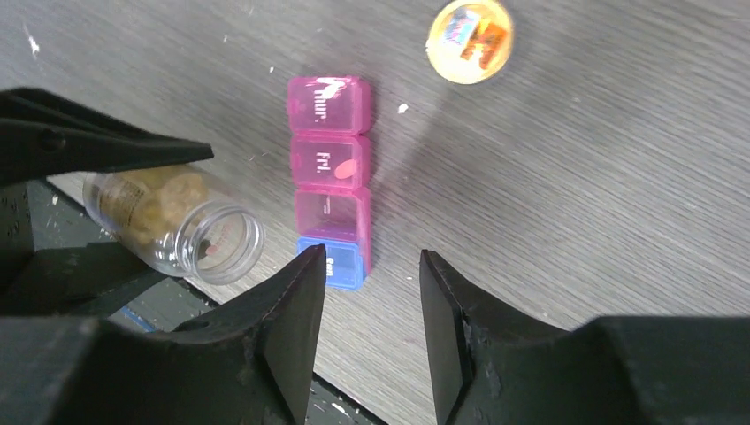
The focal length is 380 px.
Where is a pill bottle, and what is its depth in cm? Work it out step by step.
Position in the image: (172, 212)
Edges: (141, 259), (206, 172)
Span in the image = √((206 − 141)² + (259 − 172)²) = 109 px
Actual span ≈ 4.7 cm
Distance from the camera = focal length × actual span ÷ span in the image = 380 × 4.7 ÷ 109 = 16.4 cm
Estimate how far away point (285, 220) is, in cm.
24.4
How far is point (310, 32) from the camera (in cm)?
20.4
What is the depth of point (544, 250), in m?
0.197
